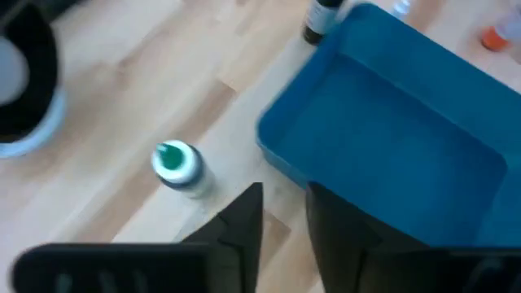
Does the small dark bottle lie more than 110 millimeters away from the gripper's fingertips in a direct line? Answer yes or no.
Yes

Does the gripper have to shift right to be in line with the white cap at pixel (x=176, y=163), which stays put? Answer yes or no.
No

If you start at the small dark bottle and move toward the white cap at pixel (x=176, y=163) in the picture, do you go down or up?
Down

